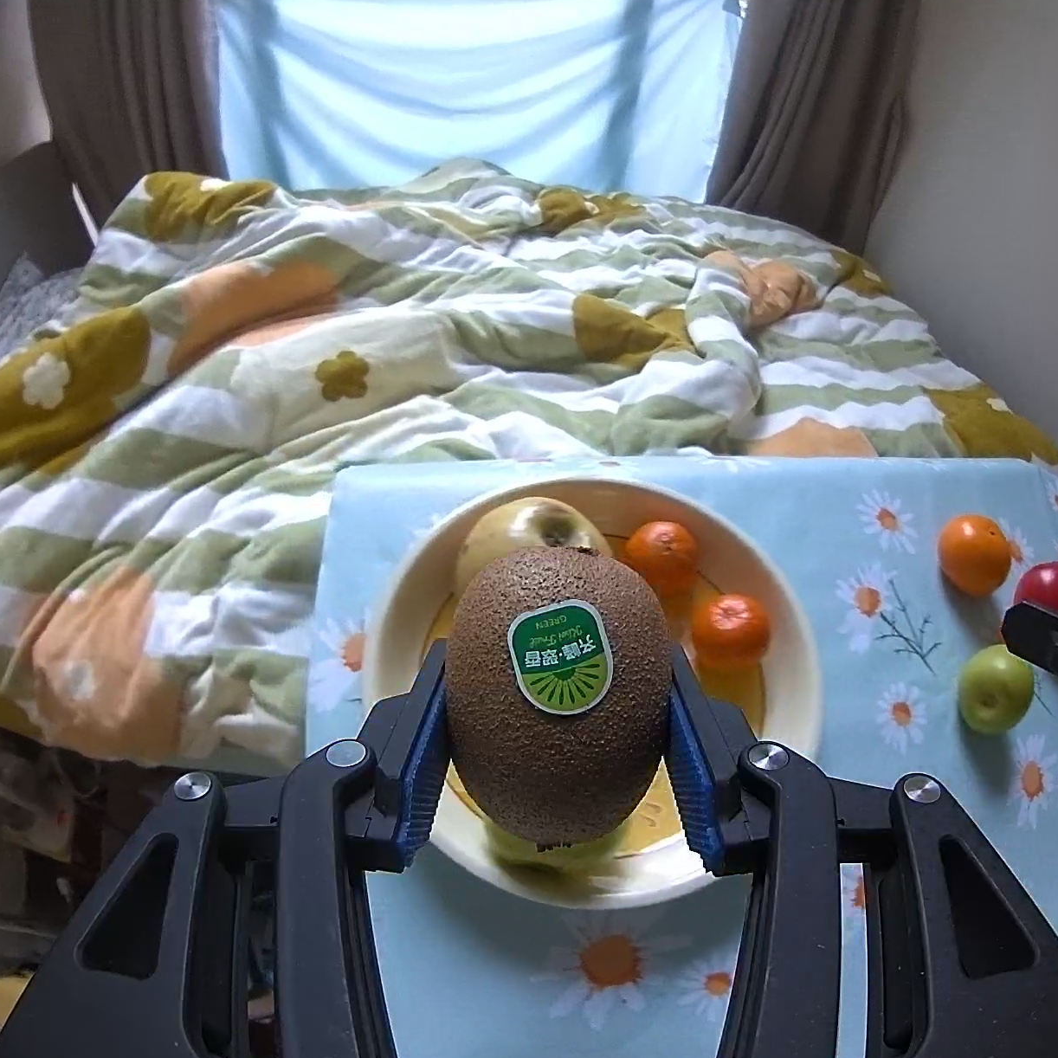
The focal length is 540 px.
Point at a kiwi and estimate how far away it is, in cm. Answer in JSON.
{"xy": [560, 674], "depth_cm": 9.1}
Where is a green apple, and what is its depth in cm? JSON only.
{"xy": [993, 682], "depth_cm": 21.0}
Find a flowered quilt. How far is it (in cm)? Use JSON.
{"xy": [584, 334], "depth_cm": 65.5}
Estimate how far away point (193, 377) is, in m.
0.529
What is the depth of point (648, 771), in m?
0.095
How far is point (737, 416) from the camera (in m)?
0.573
